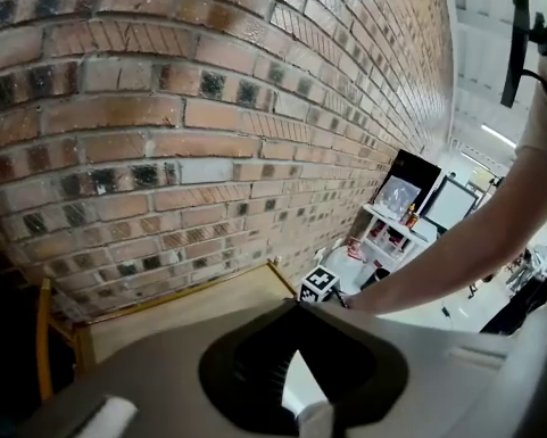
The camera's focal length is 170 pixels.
**Need the farther of pixel [345, 208] and pixel [366, 141] from the camera.**
Pixel [345, 208]

**Need the farther of pixel [419, 106] and pixel [152, 107] from the camera.**
Pixel [419, 106]

**Need the farther of pixel [323, 82] and pixel [181, 141] from the camera.**
Pixel [323, 82]

**i need the depth for pixel [356, 305]
Round it.**
Roughly 31 centimeters

